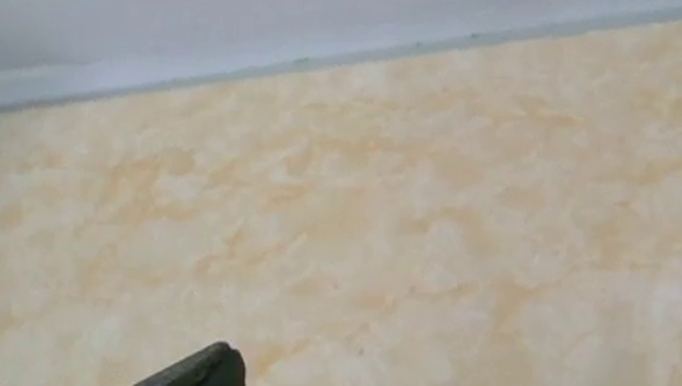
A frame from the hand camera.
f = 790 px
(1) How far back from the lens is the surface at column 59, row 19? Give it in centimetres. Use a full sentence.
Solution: The range from the camera to the surface at column 59, row 19 is 69.9 centimetres.
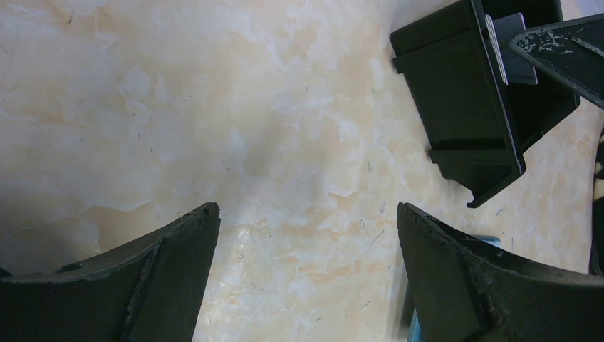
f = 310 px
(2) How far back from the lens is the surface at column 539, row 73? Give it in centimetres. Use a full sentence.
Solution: The range from the camera to the surface at column 539, row 73 is 28.2 centimetres.
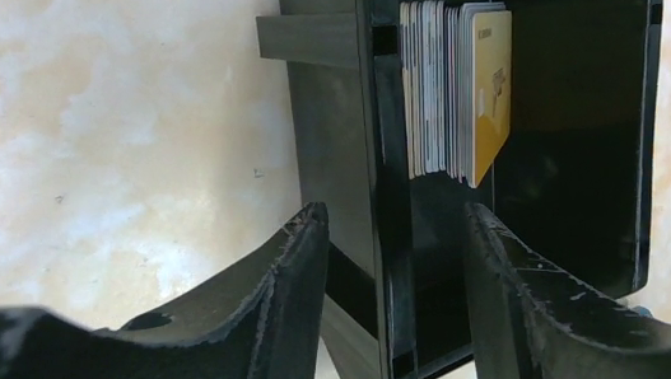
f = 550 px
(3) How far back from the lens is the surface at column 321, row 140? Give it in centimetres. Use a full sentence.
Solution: The range from the camera to the surface at column 321, row 140 is 18.0 centimetres.
